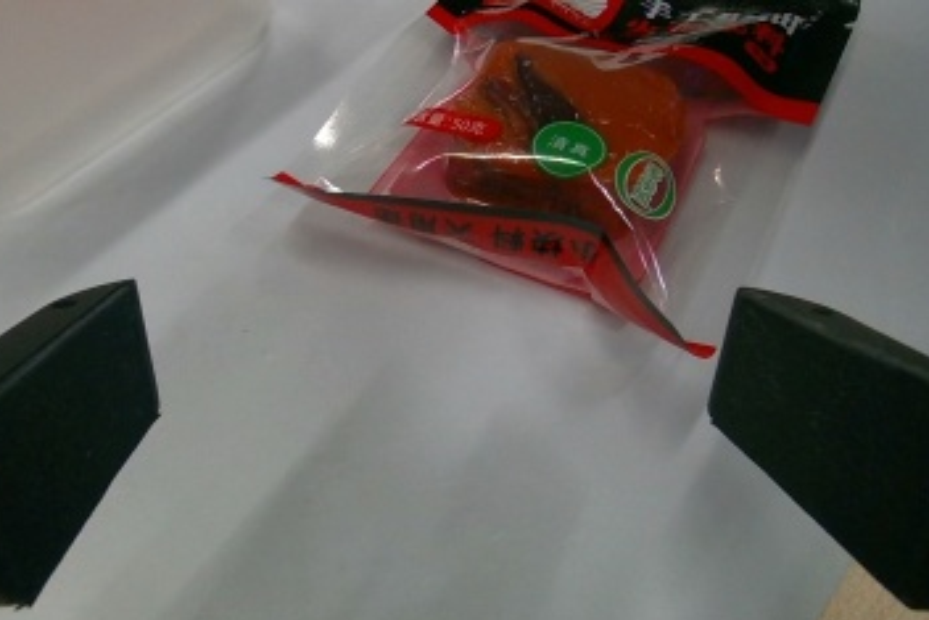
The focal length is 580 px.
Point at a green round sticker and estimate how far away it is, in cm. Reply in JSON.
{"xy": [568, 149], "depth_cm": 13.4}
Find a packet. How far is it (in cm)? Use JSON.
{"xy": [518, 149], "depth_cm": 13.8}
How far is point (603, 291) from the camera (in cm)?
13.1
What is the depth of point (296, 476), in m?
0.130
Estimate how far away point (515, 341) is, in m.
0.141
